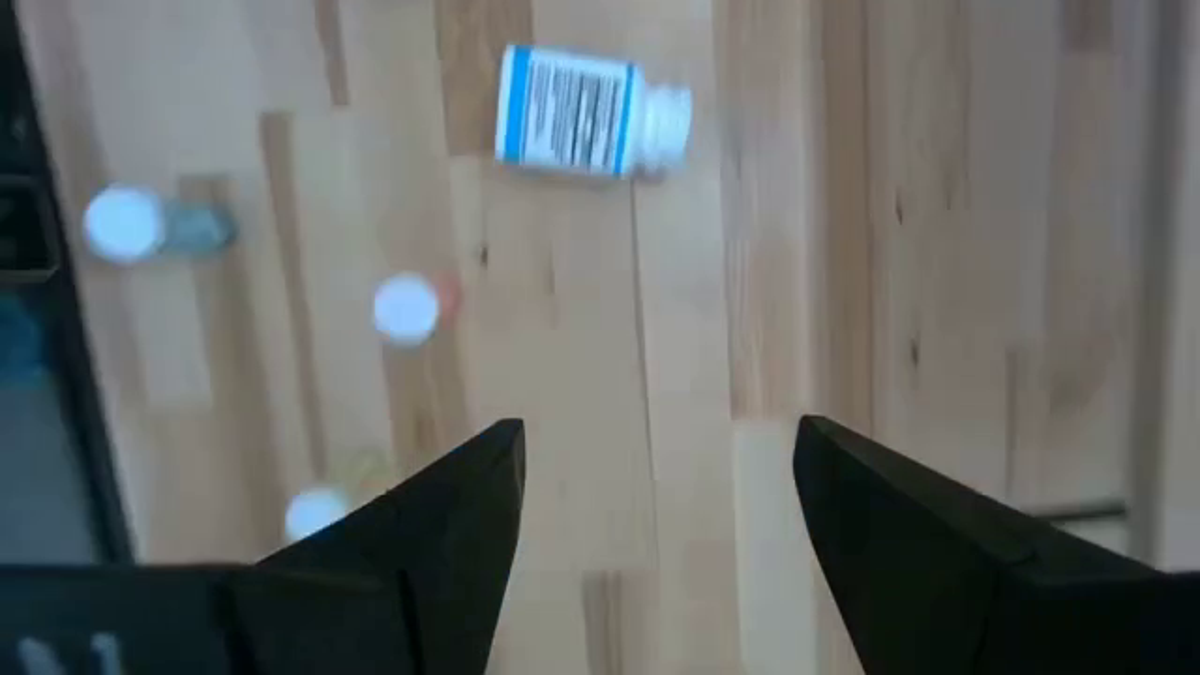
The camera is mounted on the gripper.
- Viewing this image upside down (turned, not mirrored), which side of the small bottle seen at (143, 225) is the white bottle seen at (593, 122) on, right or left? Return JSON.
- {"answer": "left"}
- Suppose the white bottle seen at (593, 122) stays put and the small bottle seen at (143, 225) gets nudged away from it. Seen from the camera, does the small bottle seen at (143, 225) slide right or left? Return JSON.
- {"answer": "left"}
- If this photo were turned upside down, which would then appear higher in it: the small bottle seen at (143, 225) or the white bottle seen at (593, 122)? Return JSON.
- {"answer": "the small bottle"}
